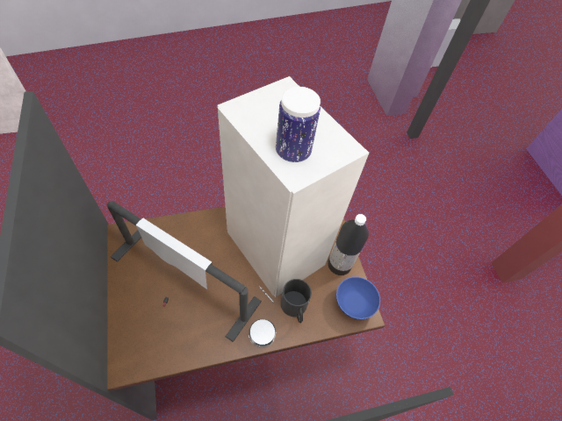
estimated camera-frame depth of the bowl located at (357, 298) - 133 cm.
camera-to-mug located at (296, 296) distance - 132 cm.
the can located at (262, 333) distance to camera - 121 cm.
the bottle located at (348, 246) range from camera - 120 cm.
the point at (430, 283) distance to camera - 221 cm.
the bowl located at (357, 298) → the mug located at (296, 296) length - 21 cm.
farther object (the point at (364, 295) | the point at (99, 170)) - The point at (99, 170).
